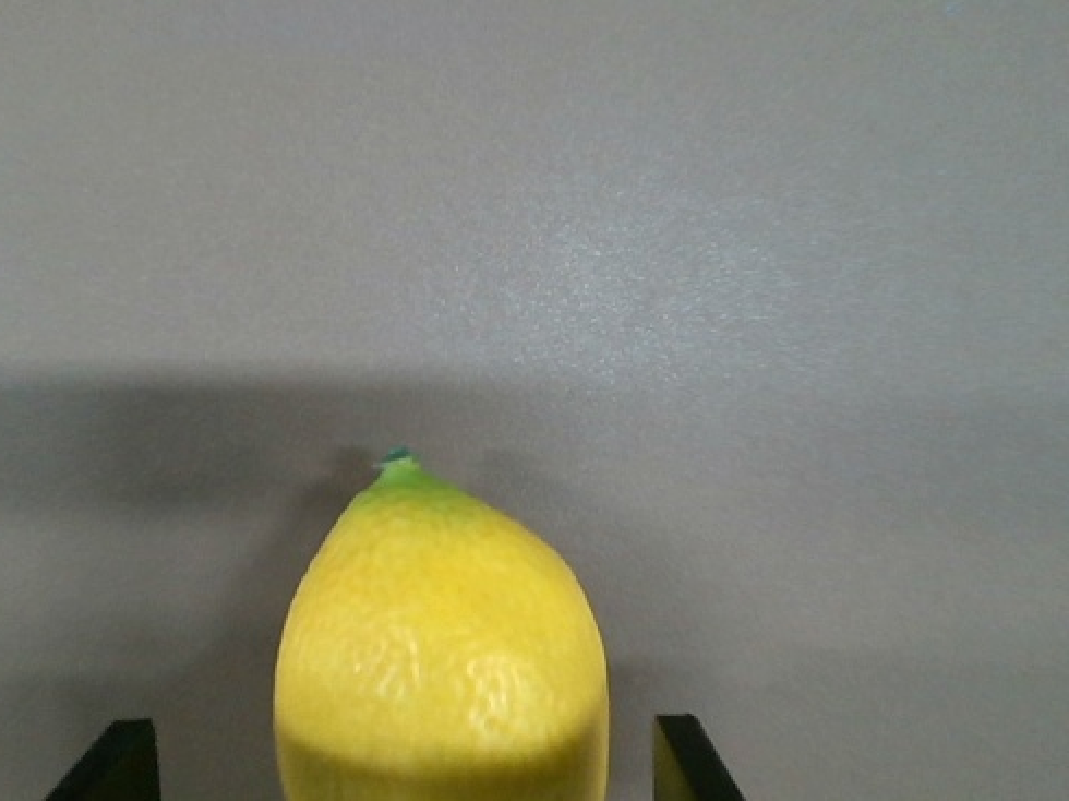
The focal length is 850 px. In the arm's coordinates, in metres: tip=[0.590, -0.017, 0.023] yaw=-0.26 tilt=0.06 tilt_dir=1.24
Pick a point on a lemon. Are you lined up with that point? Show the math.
Lemon: at (439, 692)
Where the gripper would land: (408, 729)
Gap right in the picture ≈ 0.007 m
Gap up in the picture ≈ 0.019 m
Picture right, in the arm's axes = (cos(yaw), sin(yaw)) = (cos(-0.26), sin(-0.26)) = (0.966, -0.257)
Picture up, in the arm's axes = (-sin(yaw), cos(yaw)) = (0.257, 0.966)
Move = gap right × picture right + gap up × picture up = 0.007 × (0.966, -0.257) + 0.019 × (0.257, 0.966) = (0.012, 0.017) m
Goal = tip + move = (0.590, -0.017) + (0.012, 0.017) = (0.602, 0.000) m
Length of the move = √(0.012² + 0.017²) = 0.021 m
Lined up (within 0.02 m)? 0.021 ≥ 0.02, so no
